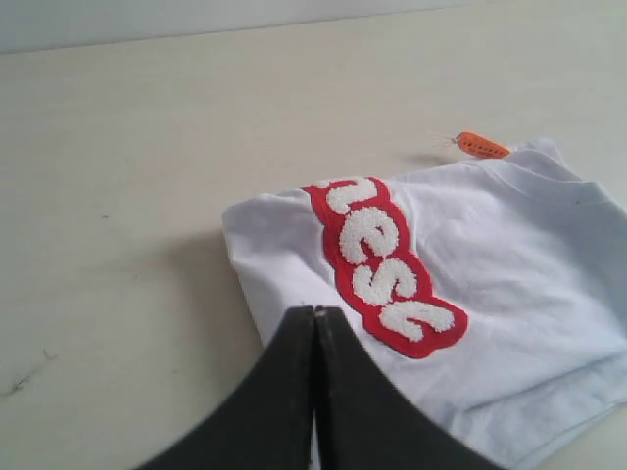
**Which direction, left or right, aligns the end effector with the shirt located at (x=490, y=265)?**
Right.

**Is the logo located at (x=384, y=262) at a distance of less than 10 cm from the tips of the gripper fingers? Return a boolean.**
False

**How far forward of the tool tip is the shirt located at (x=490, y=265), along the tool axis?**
21.3 cm.

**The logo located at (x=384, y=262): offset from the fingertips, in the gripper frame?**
Right by 5.0 cm, down by 8.1 cm, forward by 20.7 cm.

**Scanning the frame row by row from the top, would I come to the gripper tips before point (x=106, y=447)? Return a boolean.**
True.

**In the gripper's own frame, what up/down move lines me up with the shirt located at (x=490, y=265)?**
Down by 8.6 cm.

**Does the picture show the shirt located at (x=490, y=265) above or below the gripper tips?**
Above.

